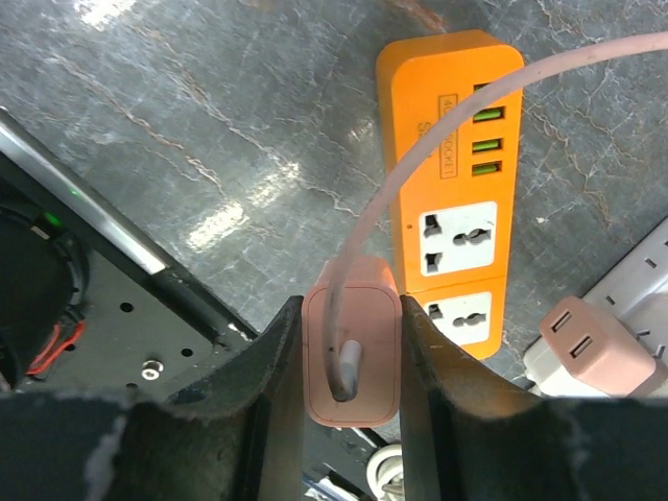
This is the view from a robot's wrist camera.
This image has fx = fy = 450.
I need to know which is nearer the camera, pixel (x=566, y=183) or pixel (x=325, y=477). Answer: Pixel (x=566, y=183)
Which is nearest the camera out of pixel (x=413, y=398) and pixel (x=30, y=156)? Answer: Pixel (x=413, y=398)
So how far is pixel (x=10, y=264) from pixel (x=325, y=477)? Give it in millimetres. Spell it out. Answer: Two hundred fifty-seven millimetres
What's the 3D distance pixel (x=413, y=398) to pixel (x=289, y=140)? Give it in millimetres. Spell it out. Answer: One hundred thirty-two millimetres
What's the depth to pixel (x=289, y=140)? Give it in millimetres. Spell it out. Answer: One hundred ninety-five millimetres
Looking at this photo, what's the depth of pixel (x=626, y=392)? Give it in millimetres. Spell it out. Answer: Two hundred millimetres
